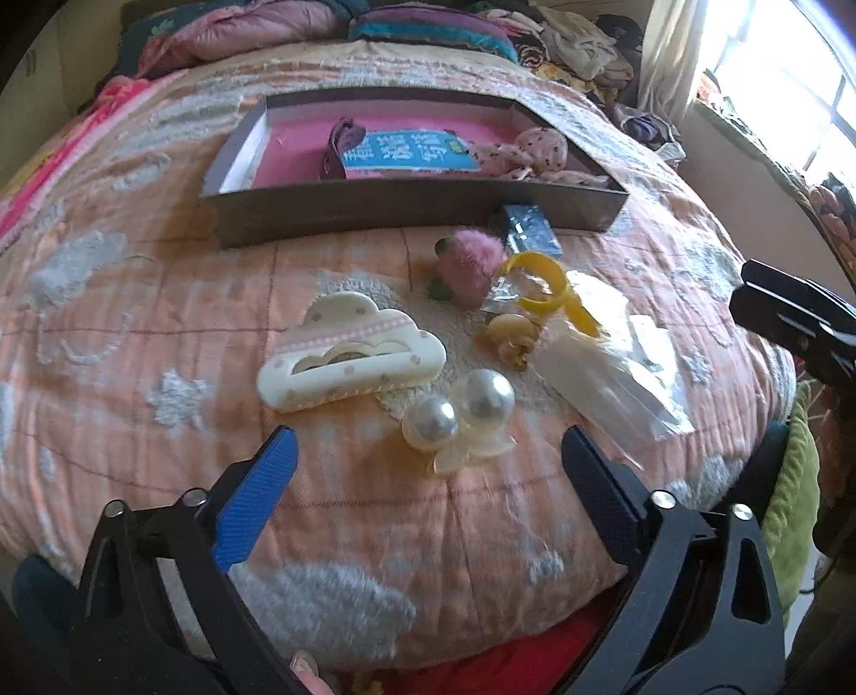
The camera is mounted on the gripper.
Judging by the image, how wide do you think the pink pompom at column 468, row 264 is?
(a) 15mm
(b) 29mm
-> b
